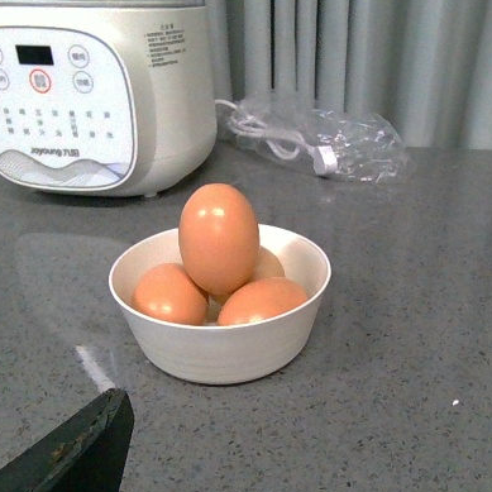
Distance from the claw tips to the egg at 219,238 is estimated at 16.8 cm.
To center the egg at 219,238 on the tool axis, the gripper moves 4.3 cm to the left and 3.5 cm down.
